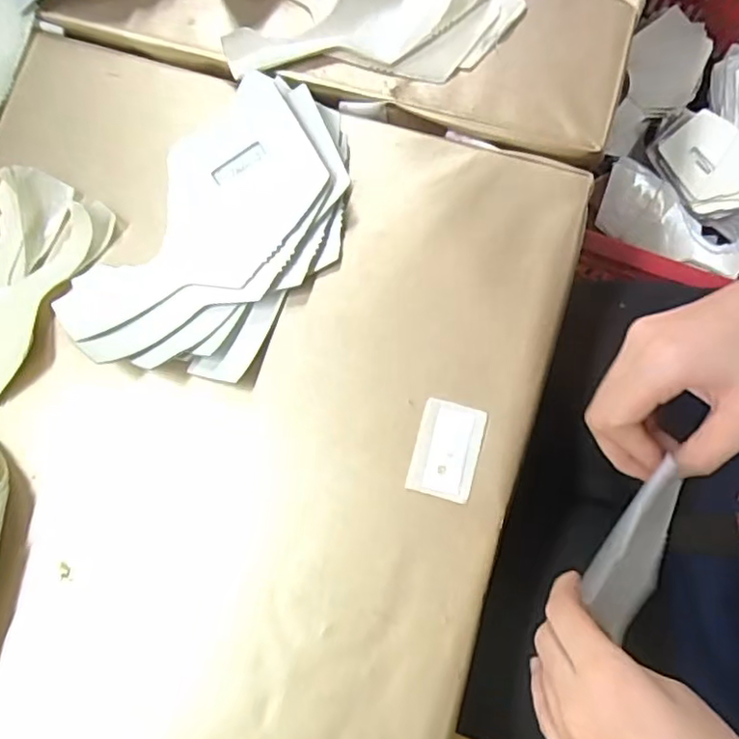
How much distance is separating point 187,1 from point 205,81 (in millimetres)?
59

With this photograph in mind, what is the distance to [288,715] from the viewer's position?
12.80 inches

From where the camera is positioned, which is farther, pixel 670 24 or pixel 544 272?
pixel 670 24

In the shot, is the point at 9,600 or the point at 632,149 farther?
the point at 632,149

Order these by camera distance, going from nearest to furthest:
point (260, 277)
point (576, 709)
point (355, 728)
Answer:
point (576, 709)
point (355, 728)
point (260, 277)

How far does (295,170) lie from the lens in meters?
0.371

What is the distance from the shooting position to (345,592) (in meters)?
0.341

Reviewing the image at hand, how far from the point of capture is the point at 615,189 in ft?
2.137

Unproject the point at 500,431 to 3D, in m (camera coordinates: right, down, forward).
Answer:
(0.075, 0.036, 0.358)

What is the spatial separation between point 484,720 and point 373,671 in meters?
0.190

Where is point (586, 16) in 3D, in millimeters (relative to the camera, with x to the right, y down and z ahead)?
(145, -236, 416)

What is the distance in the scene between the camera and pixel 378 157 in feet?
1.325

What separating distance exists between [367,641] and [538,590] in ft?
0.693

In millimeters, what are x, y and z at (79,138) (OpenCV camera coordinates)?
(-190, -152, 408)

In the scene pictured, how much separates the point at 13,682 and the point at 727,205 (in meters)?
0.768

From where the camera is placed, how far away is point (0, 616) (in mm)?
340

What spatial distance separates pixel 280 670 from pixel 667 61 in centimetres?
81.0

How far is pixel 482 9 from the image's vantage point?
1.332 feet

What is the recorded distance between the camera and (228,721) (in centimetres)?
32.5

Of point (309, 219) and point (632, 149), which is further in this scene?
point (632, 149)

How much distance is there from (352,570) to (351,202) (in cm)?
22.5

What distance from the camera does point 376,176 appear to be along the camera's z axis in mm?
401

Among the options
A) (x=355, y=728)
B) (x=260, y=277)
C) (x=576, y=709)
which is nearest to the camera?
(x=576, y=709)
